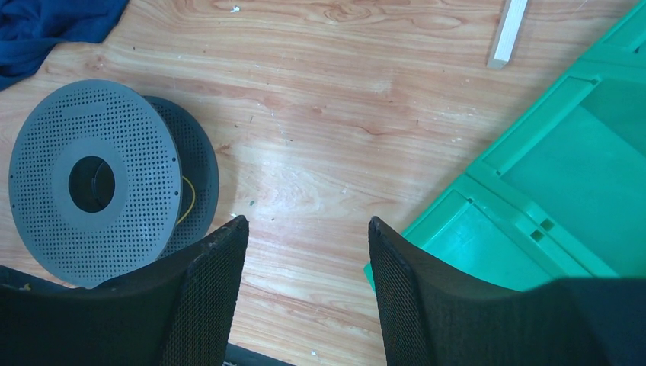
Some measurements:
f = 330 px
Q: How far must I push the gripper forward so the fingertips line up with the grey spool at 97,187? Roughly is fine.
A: 5 inches forward.
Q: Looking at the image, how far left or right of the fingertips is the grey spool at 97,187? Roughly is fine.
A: About 9 inches to the left.
